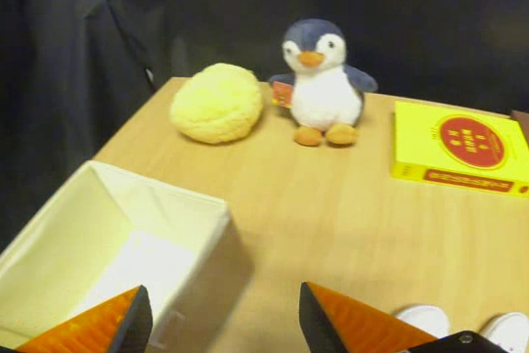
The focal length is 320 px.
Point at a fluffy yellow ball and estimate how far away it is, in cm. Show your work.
Position in the image: (214, 111)
Edge pixels: (183, 86), (256, 122)
Apparent size = sqrt((256 - 183)**2 + (122 - 86)**2) = 81 px
Physical size ~ 14.3 cm
Distance from the camera = focal length * physical size / apparent size = 320 * 14.3 / 81 = 56.5 cm
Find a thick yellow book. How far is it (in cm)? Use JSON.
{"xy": [462, 149], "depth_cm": 39.8}
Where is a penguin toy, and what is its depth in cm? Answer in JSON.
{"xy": [328, 82], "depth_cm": 47.0}
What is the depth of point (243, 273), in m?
0.365
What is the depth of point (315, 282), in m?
0.349
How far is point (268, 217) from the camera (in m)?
0.439
